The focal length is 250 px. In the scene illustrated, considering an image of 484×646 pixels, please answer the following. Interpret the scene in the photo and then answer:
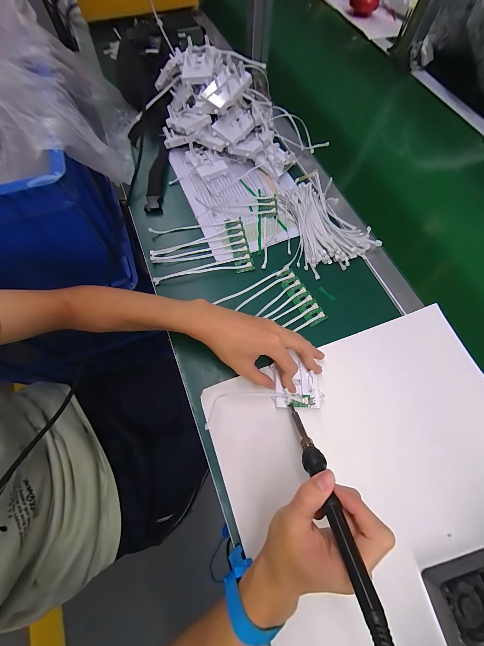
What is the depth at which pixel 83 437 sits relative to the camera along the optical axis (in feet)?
1.335

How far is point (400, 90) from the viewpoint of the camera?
691mm

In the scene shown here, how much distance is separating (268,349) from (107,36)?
0.937 meters

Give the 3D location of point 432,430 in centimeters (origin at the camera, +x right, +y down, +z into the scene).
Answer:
(27.5, 15.6, 35.8)

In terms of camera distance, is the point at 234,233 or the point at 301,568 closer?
the point at 301,568

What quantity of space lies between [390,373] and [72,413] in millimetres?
519

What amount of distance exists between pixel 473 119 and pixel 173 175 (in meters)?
0.769

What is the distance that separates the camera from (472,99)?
69.1cm

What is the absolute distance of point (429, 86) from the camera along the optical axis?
0.627 metres

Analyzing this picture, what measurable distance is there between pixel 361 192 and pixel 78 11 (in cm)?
99.2

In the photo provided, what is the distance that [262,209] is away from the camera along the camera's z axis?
0.449m

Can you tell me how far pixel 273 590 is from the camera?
22.0cm

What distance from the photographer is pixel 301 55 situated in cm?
84.3

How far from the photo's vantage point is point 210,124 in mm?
464

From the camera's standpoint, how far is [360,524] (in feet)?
0.621

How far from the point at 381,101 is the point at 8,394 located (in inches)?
45.03

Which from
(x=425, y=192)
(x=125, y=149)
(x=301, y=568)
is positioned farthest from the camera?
(x=425, y=192)

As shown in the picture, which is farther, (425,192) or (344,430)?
(425,192)

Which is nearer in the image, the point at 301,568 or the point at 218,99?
the point at 301,568

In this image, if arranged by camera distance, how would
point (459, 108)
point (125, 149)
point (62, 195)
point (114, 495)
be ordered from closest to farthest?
point (62, 195)
point (114, 495)
point (125, 149)
point (459, 108)

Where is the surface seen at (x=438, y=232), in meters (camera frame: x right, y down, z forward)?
(0.765, -0.352, 0.964)

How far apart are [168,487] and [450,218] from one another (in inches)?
48.15

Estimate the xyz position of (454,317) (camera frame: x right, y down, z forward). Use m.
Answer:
(0.924, -0.025, 1.078)
